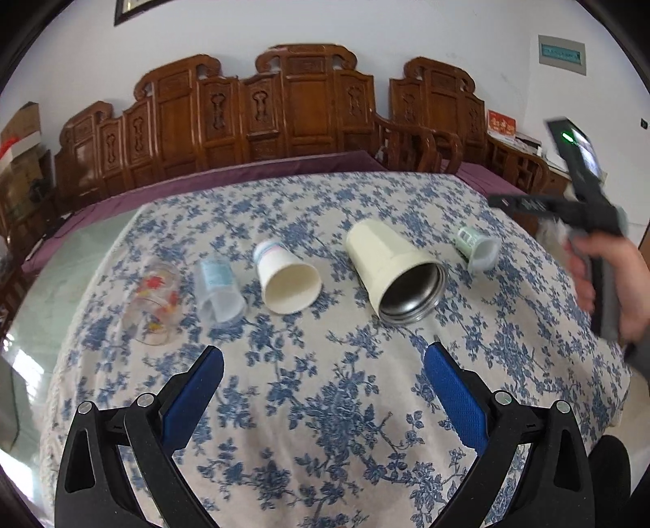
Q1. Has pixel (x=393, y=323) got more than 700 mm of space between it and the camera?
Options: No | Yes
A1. No

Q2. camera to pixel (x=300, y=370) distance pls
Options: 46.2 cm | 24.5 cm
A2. 24.5 cm

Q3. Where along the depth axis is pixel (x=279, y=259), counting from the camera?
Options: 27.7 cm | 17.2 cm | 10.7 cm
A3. 27.7 cm

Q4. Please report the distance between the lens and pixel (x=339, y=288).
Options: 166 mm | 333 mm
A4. 333 mm

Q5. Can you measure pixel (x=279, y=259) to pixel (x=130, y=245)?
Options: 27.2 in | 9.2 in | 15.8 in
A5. 15.8 in

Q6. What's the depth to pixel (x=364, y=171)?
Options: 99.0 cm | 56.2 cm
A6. 99.0 cm

